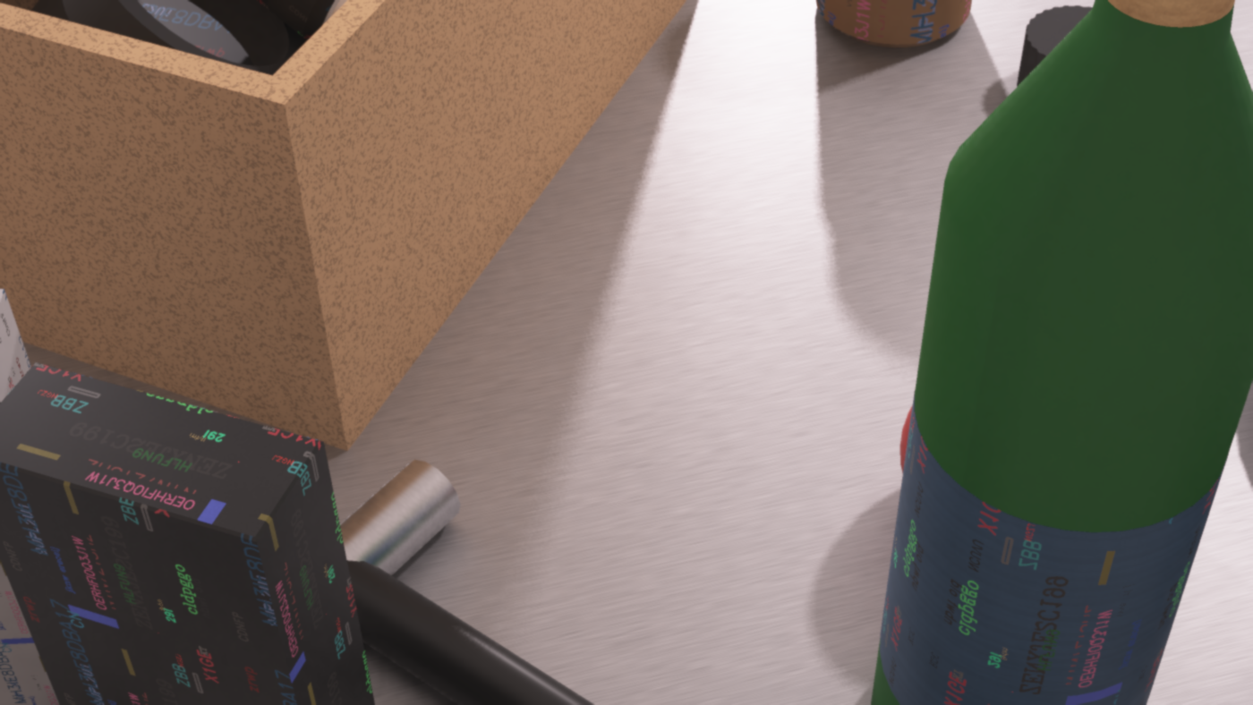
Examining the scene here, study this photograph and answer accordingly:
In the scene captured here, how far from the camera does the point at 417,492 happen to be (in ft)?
2.165

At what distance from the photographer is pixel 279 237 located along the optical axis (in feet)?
2.097

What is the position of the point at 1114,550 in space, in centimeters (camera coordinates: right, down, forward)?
(13.2, 5.3, 48.0)

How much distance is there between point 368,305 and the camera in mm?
691

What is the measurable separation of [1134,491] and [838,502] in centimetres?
23.0

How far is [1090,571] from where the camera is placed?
0.486m

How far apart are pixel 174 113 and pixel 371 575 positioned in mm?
176

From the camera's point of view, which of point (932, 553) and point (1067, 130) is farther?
point (932, 553)

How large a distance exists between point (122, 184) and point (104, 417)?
19.8 centimetres

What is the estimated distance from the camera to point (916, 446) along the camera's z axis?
507 mm

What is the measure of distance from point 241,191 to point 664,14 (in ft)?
1.122

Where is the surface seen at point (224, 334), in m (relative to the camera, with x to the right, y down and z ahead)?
(-0.156, -0.007, 0.693)

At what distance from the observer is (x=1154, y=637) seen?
1.718ft

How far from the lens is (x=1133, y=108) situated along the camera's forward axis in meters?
0.408

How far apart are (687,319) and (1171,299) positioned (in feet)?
1.174

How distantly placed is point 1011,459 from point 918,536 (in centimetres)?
6.2

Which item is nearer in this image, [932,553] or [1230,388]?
[1230,388]

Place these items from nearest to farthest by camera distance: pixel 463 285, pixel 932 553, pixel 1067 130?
pixel 1067 130, pixel 932 553, pixel 463 285

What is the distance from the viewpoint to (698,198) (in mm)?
821

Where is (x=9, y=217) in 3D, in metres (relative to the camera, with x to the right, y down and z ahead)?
(-0.243, -0.053, 0.702)

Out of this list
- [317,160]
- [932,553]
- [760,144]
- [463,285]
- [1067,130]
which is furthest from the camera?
[760,144]

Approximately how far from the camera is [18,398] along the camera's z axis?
487 mm

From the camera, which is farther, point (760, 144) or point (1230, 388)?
point (760, 144)
